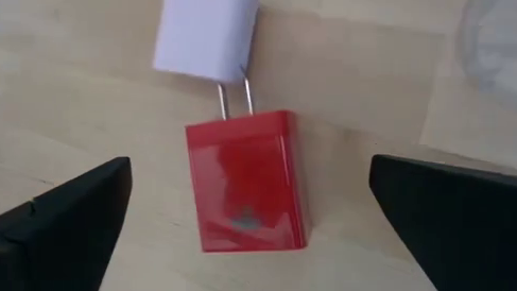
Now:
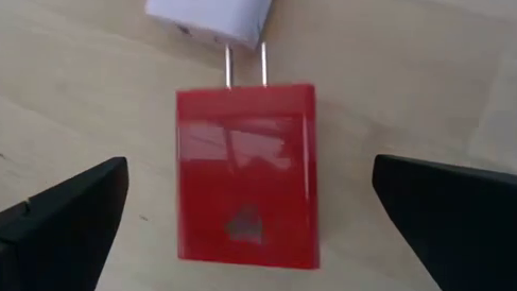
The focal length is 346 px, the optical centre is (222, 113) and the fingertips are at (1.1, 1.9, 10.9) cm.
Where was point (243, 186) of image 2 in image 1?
[243, 192]
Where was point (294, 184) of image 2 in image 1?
[280, 187]
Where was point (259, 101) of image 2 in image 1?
[248, 127]
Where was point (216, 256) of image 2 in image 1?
[228, 247]
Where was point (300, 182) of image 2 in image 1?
[284, 185]
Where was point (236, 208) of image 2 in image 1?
[239, 209]
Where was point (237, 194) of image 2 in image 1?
[236, 200]
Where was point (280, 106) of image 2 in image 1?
[264, 129]
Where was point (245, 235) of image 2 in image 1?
[248, 228]
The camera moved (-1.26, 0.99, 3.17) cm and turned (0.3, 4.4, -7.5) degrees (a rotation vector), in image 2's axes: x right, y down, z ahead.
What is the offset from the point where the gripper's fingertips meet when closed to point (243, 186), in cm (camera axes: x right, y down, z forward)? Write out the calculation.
Match in image 1: (243, 192)
Lens distortion: small
Without the rotation = (243, 192) rotated by (-0.3, -4.4, 7.5) degrees = (206, 194)
Disparity in x = 206 - 243 = -37 px
Pixels from centre = 206 - 222 = -16 px
Depth = (focal length × move right - pixels from centre × move ahead) / disparity = (346 × (-1.26) - (-16) × 3.17) / (-37) = (-435.96 - (-50.72)) / (-37) = -385.24 / (-37) = 10.4 cm
Right of the camera = (x - centre x) × depth / focal length = (243 - 222) × 10.4 / 346 = 0.6 cm
Down from the camera = (y - centre y) × depth / focal length = (186 - 113) × 10.4 / 346 = 2.2 cm
Offset = (right, down, depth) - fingertips = (0.6, 2.2, 10.4) - (1.1, 1.9, 10.9) = (-0.5, 0.3, -0.5) cm
Would closing now pinch that exact spot? yes
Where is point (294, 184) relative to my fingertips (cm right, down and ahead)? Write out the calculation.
Match in image 1: (280, 187)
Lens distortion: small
Without the rotation = (280, 187) rotated by (-0.3, -4.4, 7.5) degrees = (243, 193)
Disparity in x = 243 - 294 = -51 px
Pixels from centre = 243 - 222 = 21 px
Depth = (focal length × move right - pixels from centre × move ahead) / disparity = (346 × (-1.26) - 21 × 3.17) / (-51) = (-435.96 - 66.57) / (-51) = -502.53 / (-51) = 9.9 cm
Right of the camera = (x - centre x) × depth / focal length = (294 - 222) × 9.9 / 346 = 2.1 cm
Down from the camera = (y - centre y) × depth / focal length = (184 - 113) × 9.9 / 346 = 2.0 cm
Offset = (right, down, depth) - fingertips = (2.1, 2.0, 9.9) - (1.1, 1.9, 10.9) = (1.0, 0.1, -1.0) cm
Would closing now pinch that exact spot? yes
